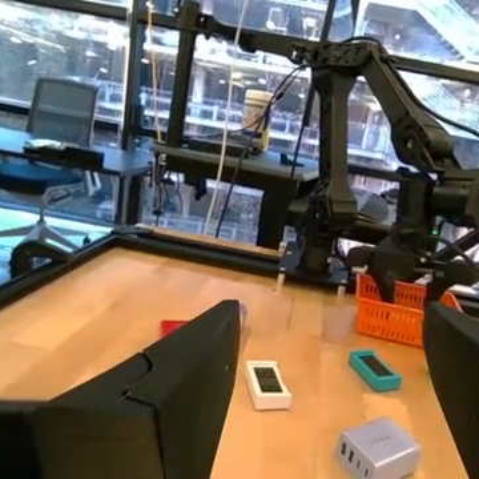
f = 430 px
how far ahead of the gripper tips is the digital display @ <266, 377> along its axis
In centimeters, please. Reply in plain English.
The approach-axis offset between the TCP and the digital display @ <266, 377> is 28.3cm.
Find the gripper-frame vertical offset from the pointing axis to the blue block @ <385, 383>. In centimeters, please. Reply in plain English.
The TCP, moving up or down in the end effector's frame to center on the blue block @ <385, 383>, needs to go 26.4cm down.
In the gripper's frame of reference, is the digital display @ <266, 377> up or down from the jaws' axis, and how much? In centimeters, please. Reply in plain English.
The TCP, moving up or down in the gripper's frame to center on the digital display @ <266, 377>, needs to go 23.2cm down.
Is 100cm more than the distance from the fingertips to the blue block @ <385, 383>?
Yes.
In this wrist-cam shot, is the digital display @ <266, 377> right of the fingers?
No.
